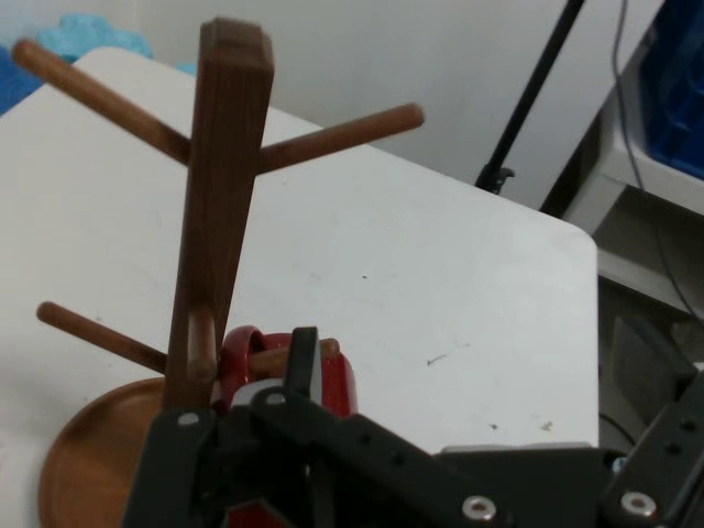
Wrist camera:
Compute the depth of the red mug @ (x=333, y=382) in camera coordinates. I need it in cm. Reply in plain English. Looking through the camera, the red mug @ (x=333, y=382) is about 36.3cm away.
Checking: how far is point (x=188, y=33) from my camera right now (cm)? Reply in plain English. Looking through the camera, point (x=188, y=33) is about 110.9cm away.
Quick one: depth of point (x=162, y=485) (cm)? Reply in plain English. In this image, the depth of point (x=162, y=485) is roughly 11.0cm.
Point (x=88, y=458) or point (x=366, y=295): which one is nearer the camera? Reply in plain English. Between point (x=88, y=458) and point (x=366, y=295), the lens is nearest to point (x=88, y=458).
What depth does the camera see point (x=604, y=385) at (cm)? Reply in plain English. In this image, the depth of point (x=604, y=385) is roughly 137.8cm.
